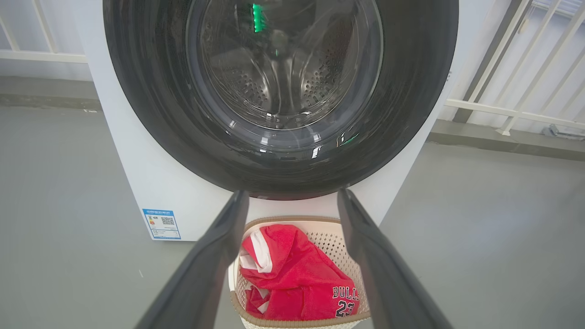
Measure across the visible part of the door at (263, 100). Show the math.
Actual size ≈ 49.4 cm
Edges: (127, 100), (437, 100)
Size in pixels = 437 - 127 = 310 px
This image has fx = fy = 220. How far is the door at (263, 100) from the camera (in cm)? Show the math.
Distance = focal length * actual size / size in pixels = 220 * 49.4 / 310 = 35.1 cm
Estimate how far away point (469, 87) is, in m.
1.41
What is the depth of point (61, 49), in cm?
103.0
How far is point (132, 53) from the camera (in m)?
0.30
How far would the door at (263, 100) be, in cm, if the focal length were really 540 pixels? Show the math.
Distance = focal length * actual size / size in pixels = 540 * 49.4 / 310 = 86.1 cm
